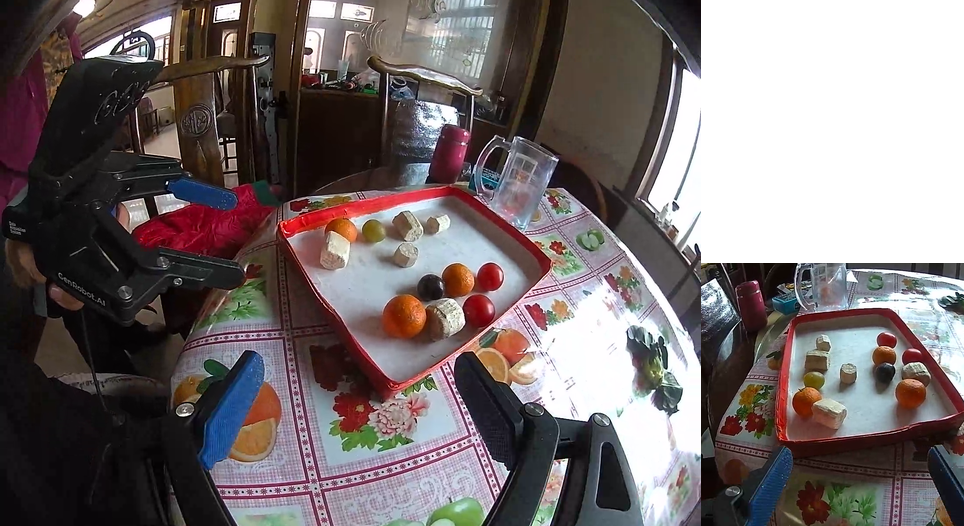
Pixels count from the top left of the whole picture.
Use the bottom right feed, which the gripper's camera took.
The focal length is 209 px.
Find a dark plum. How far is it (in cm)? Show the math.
Pixel: (885, 372)
Opposite edges: (879, 382), (889, 363)
Span in the image = √((889 - 879)² + (382 - 363)²) = 21 px
Actual span ≈ 2.9 cm
Depth = focal length × actual span / span in the image = 209 × 2.9 / 21 = 28.9 cm
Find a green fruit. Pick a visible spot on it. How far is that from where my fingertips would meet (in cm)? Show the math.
Where the fingertips would meet: at (859, 446), depth ≈ 13.1 cm
Green fruit: at (814, 379), depth ≈ 26.4 cm
Ahead = object depth - fingertip depth = 26.4 - 13.1 = 13.3 cm
Right of the fingertips ≈ -5.8 cm
Down from the fingertips ≈ -5.1 cm
Distance = √(ahead² + right² + down²) = √(13.3² + (-5.8)² + (-5.1)²) = 15.4 cm
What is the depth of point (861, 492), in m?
0.177
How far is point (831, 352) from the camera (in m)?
0.343
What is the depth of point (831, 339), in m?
0.373
